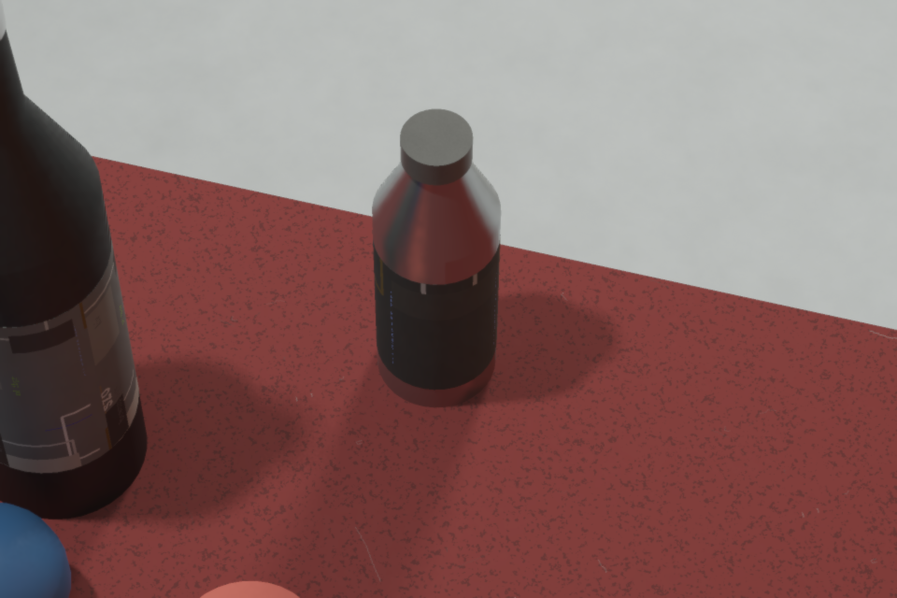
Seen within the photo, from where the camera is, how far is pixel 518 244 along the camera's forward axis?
2032 millimetres

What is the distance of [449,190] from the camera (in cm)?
101.0

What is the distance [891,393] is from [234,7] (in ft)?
3.837

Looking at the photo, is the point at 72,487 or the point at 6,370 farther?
the point at 72,487

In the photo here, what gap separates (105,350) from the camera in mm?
1007

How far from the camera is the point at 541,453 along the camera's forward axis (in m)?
1.105

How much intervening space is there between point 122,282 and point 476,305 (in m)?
0.192

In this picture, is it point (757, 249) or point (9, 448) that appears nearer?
point (9, 448)

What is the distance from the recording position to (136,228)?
1.177m

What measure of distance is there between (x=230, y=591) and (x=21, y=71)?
117.7 cm

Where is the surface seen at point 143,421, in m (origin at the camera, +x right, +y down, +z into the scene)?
(-0.136, 0.055, 1.093)

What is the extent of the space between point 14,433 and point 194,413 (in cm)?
11.2

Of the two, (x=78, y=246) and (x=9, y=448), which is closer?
(x=78, y=246)

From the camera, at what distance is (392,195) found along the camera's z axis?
1024mm

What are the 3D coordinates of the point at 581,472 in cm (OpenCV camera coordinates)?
(6.0, 7.8, 109.9)

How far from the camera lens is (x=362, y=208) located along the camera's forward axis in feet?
6.734

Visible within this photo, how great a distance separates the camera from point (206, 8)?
2181mm
